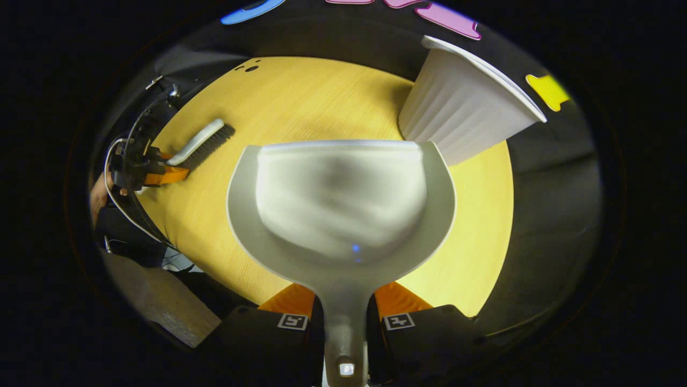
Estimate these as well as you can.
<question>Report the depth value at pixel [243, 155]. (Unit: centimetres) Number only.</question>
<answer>15.2</answer>
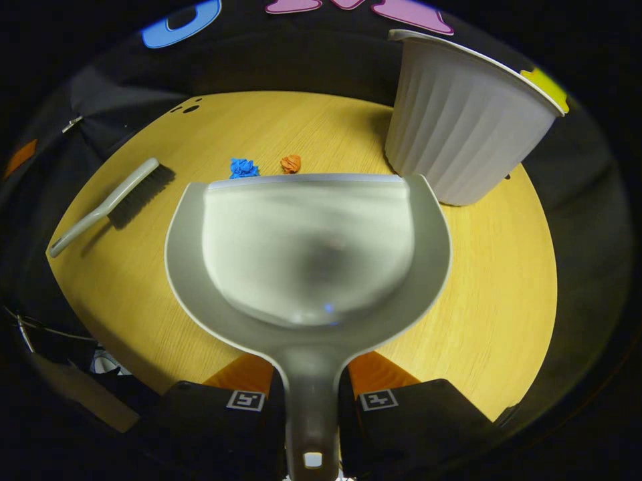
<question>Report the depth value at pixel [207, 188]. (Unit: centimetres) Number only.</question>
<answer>17.4</answer>
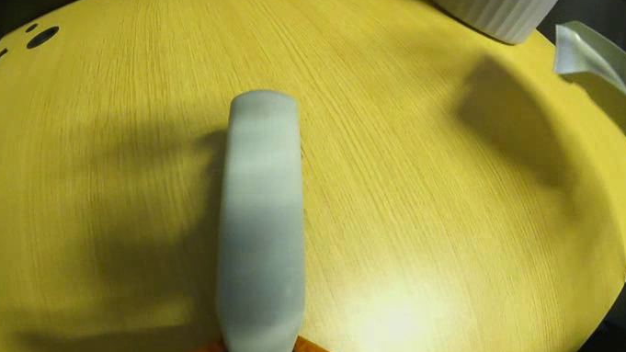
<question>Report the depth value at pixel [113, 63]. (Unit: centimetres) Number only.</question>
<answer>19.7</answer>
